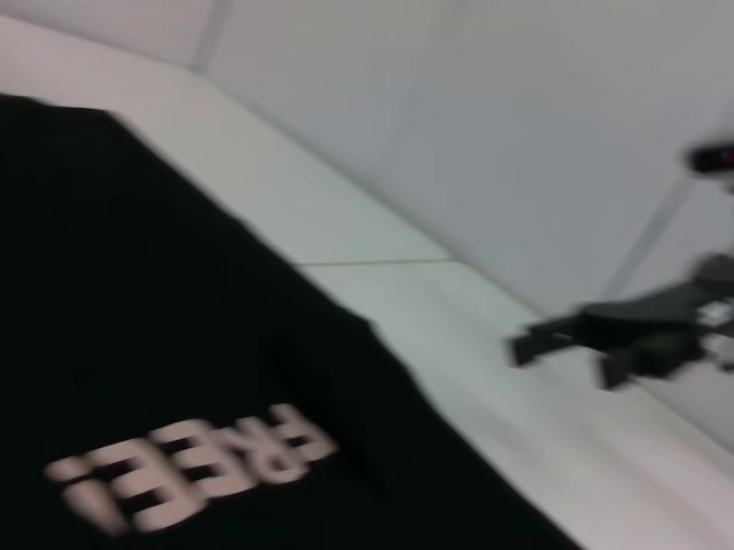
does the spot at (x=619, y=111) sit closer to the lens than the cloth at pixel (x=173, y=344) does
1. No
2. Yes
1.

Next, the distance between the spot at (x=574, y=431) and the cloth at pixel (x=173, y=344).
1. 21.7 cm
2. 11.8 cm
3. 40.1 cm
3.

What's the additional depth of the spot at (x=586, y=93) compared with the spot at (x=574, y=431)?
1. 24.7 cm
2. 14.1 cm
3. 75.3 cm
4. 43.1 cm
1.

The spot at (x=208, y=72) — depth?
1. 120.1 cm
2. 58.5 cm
1.

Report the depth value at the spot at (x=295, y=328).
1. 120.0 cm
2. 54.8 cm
2.

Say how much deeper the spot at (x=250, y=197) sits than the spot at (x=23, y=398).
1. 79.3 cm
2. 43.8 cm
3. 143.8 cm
2.

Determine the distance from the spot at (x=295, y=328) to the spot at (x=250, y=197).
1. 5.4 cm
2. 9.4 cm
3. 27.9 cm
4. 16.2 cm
3.

